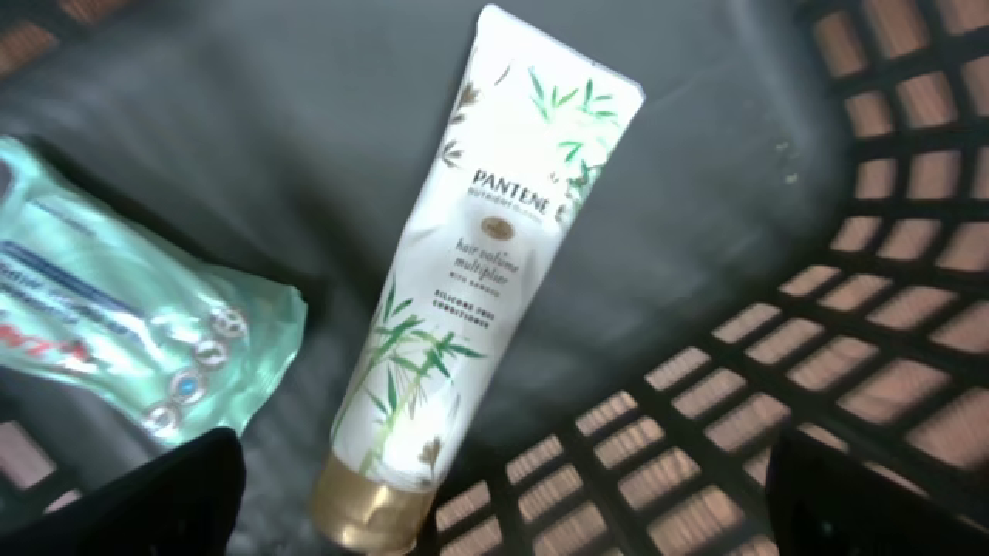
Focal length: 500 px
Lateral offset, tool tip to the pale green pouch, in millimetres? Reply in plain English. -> That's 132 mm to the left.
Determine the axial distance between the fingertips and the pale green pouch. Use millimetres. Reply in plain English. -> 86 mm or so.
